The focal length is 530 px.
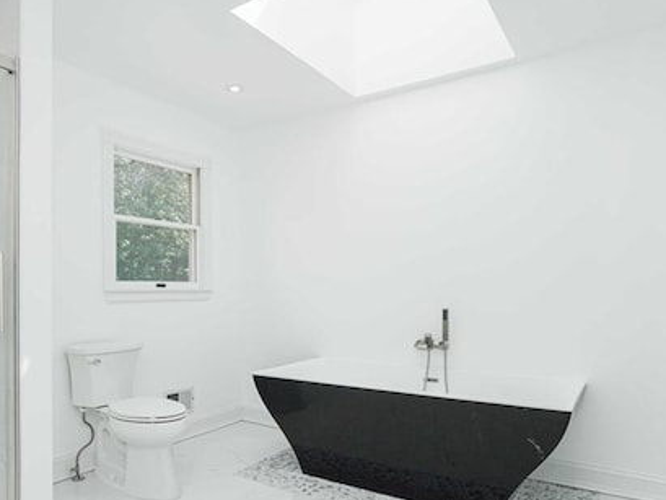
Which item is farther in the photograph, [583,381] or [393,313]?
[393,313]

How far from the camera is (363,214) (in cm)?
373

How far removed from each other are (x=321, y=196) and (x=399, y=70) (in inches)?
39.1

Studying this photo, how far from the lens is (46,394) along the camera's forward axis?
2028 mm

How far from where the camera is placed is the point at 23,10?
2058mm

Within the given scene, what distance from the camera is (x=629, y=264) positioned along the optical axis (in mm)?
2877

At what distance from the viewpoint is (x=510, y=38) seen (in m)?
2.96

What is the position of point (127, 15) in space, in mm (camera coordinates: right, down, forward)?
(-1001, -1134, 2549)

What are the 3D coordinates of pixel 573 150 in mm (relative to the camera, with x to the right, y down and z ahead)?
(1308, -535, 3063)

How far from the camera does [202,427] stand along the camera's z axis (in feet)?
12.2

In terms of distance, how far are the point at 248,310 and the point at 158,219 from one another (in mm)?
1045

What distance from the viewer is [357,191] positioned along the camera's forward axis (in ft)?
12.3

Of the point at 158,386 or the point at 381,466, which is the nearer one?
the point at 381,466

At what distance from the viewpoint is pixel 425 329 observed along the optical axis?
3.41 meters

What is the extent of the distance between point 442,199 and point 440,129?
45cm

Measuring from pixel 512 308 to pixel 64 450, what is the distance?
106 inches

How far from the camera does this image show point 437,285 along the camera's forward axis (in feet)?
11.2

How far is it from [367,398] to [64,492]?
1663mm

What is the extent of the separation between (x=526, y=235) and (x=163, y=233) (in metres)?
2.38

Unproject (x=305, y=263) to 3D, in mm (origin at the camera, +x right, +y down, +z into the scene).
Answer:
(-217, 104, 3949)

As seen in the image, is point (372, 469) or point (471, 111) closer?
point (372, 469)
